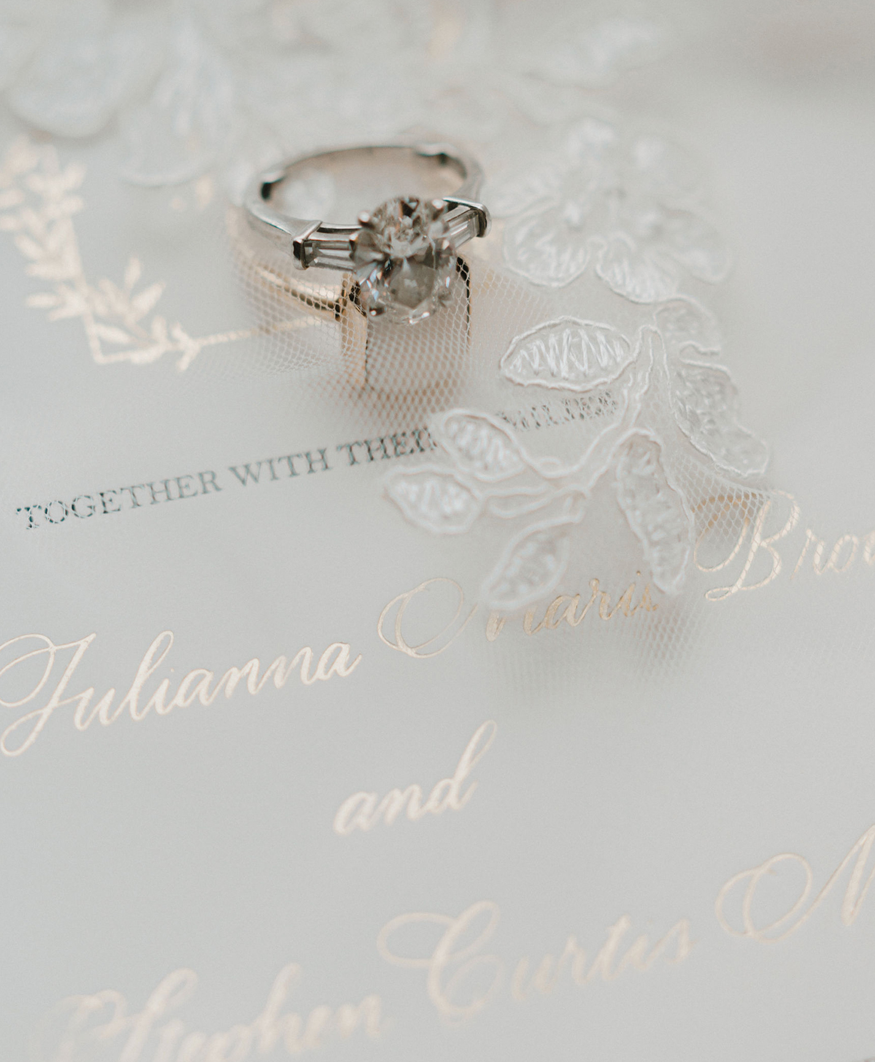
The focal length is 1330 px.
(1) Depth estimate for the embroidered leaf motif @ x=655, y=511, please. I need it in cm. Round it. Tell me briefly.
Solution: From the lens, the embroidered leaf motif @ x=655, y=511 is about 11 cm away.
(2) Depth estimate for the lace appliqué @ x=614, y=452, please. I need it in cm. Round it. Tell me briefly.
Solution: From the lens, the lace appliqué @ x=614, y=452 is about 11 cm away.
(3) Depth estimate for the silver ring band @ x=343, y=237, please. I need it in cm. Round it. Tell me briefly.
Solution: From the lens, the silver ring band @ x=343, y=237 is about 11 cm away.
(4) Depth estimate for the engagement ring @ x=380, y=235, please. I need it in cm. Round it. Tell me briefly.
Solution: From the lens, the engagement ring @ x=380, y=235 is about 11 cm away.
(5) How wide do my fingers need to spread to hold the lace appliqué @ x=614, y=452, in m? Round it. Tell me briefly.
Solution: For the lace appliqué @ x=614, y=452, the width is 0.03 m.
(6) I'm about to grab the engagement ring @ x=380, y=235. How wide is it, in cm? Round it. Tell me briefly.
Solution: From the image, the width of the engagement ring @ x=380, y=235 is estimated at 2 cm.
